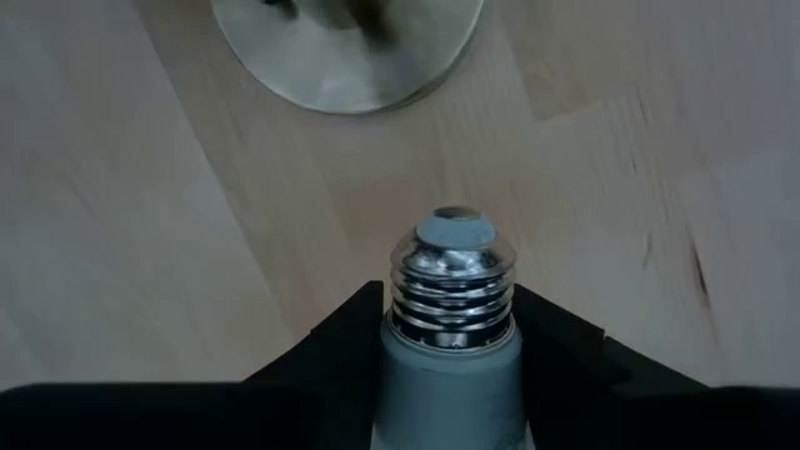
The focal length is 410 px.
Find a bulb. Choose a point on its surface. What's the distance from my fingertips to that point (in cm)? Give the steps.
Where the fingertips would meet: pixel (442, 297), depth ~ 10.9 cm
Bulb: pixel (451, 375), depth ~ 7.5 cm
Ahead = object depth - fingertip depth = 7.5 - 10.9 = -3.4 cm
Right of the fingertips ~ -0.1 cm
Down from the fingertips ~ 0.9 cm
Distance = sqrt(ahead**2 + right**2 + down**2) = sqrt((-3.4)**2 + (-0.1)**2 + 0.9**2) = 3.5 cm
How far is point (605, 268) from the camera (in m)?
0.153
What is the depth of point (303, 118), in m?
0.151
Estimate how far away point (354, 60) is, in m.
0.145
